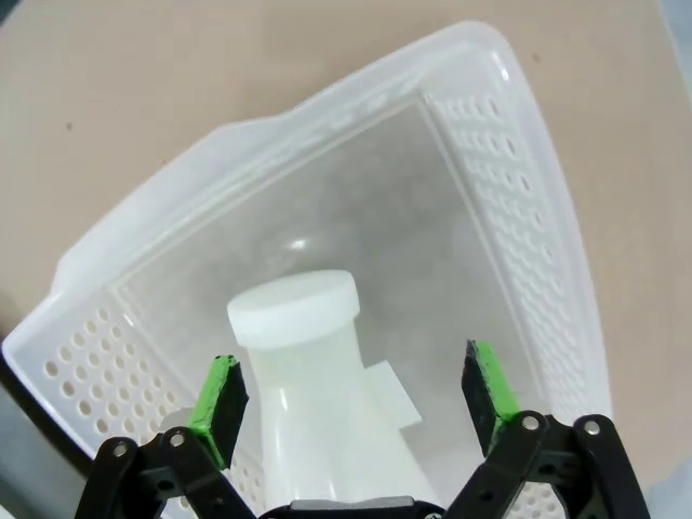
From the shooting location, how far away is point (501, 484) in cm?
7.0

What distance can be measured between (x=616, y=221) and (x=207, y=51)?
0.710 feet

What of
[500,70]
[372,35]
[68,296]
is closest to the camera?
[500,70]

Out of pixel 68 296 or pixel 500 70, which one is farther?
pixel 68 296

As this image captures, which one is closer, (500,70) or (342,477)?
(500,70)

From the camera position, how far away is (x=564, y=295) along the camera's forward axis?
0.121m

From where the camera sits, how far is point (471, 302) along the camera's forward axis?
0.189 meters

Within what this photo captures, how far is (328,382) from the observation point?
14.4 centimetres

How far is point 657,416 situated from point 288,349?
12.28 inches

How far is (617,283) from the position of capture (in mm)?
186

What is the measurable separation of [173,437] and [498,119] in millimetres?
125

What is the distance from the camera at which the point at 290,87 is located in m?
0.151

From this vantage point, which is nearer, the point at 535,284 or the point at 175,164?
the point at 175,164

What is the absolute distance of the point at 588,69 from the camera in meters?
0.143

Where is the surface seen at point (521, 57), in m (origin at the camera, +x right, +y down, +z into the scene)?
(0.078, -0.094, 0.144)

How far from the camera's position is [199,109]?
15.4cm

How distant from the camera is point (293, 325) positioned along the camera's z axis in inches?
5.28

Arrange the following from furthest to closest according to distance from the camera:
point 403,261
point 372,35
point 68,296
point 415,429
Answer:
1. point 415,429
2. point 403,261
3. point 372,35
4. point 68,296

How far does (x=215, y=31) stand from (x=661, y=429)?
0.427m

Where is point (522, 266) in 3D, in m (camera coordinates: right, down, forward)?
(0.076, -0.001, 0.157)

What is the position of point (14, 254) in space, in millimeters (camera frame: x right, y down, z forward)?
(-206, -9, 180)

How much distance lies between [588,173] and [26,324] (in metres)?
0.255

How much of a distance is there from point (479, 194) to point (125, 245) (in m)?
0.142
